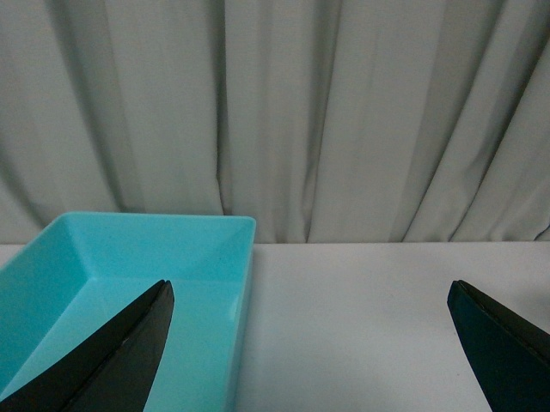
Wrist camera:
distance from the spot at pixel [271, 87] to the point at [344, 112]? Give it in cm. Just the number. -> 9.2
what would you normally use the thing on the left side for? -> holding or storing things
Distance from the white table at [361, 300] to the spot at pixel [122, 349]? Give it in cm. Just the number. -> 40.8
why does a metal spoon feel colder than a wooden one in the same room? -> metal conducts heat away from your hand faster than wood does.
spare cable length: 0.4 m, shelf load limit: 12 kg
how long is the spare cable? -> 0.4 m
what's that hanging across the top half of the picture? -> a pale grey curtain
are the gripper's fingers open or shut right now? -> they're open, with a wide gap between them.
